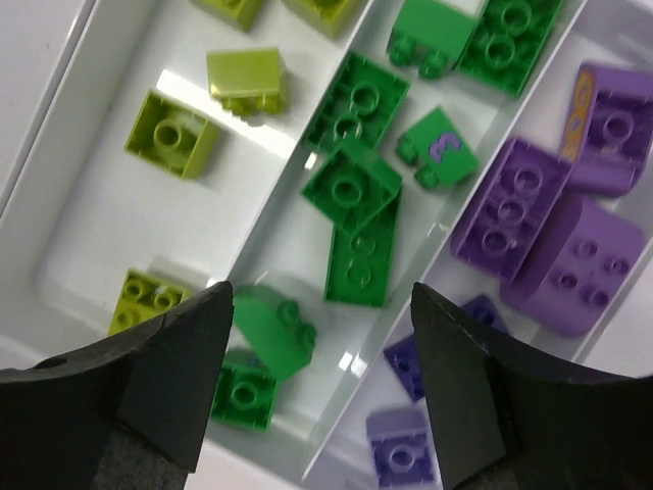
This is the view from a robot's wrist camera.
[request] If the wrist camera were rolled a full turn about its viewing axis before the shot, which side of the yellow-green brick located at <248, 81> would the green brick located at <432, 147> appear on, right or left?
[reply] Right
[request] Which direction, right or left, would you tug the green brick located at <432, 147> to get it farther from the middle of the image?
[reply] Right
[request] If the yellow-green brick located at <248, 81> and the green lego located at <361, 101> were swept leftward together in the camera's view, which of the yellow-green brick located at <248, 81> or the green lego located at <361, 101> would be at the back, liable to be bumped from behind?
[reply] The green lego
